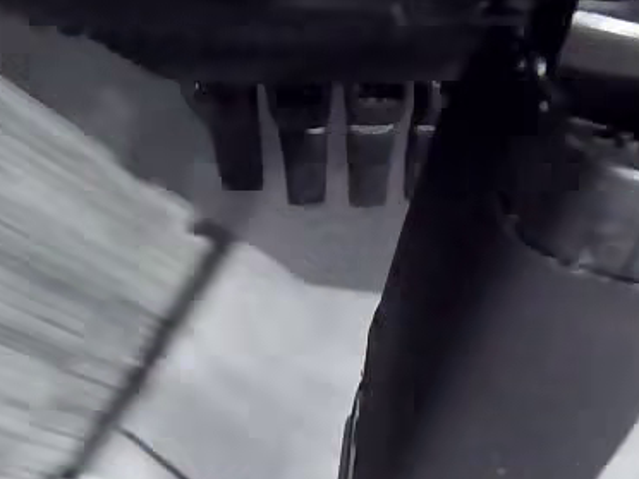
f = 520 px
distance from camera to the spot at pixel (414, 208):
68 millimetres
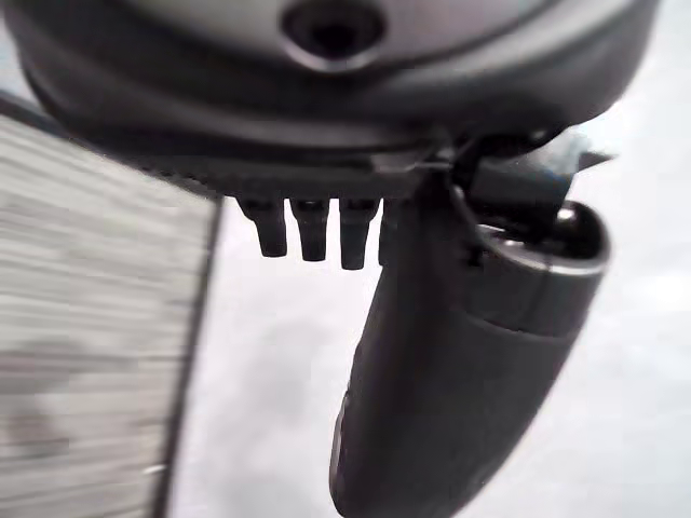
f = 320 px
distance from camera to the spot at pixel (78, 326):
598 millimetres
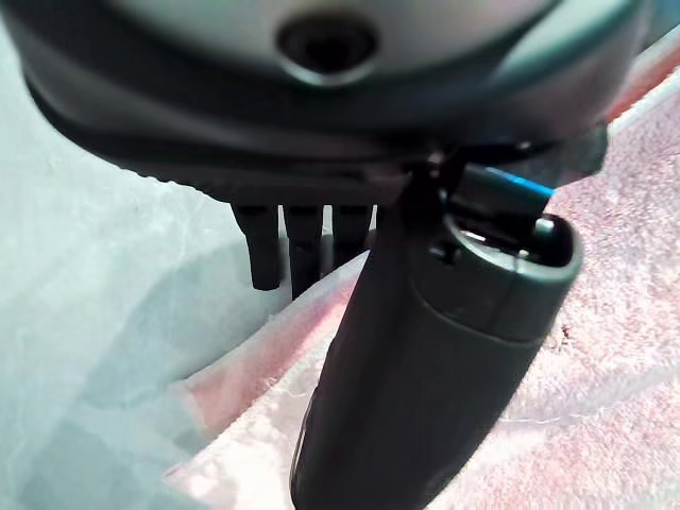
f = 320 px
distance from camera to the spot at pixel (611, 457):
157 millimetres
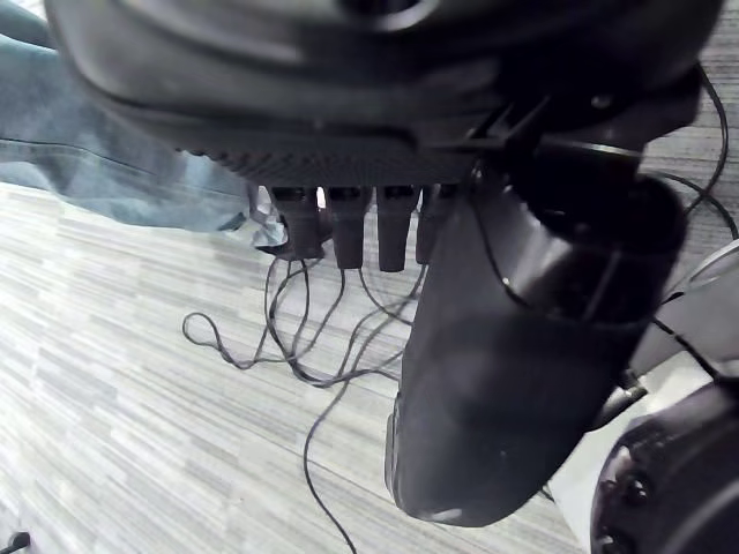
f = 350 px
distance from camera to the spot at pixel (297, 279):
795 millimetres
